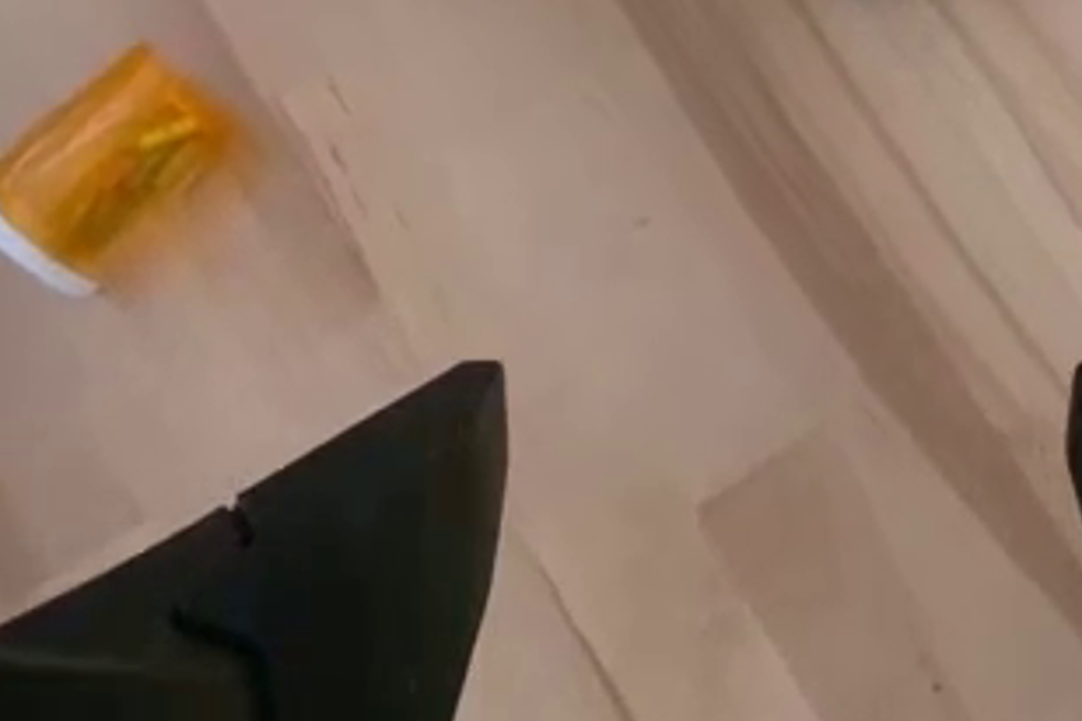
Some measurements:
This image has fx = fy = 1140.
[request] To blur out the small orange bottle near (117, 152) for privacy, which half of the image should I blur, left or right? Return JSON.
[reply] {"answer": "left"}
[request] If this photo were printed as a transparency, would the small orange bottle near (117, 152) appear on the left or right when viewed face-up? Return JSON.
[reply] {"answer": "left"}
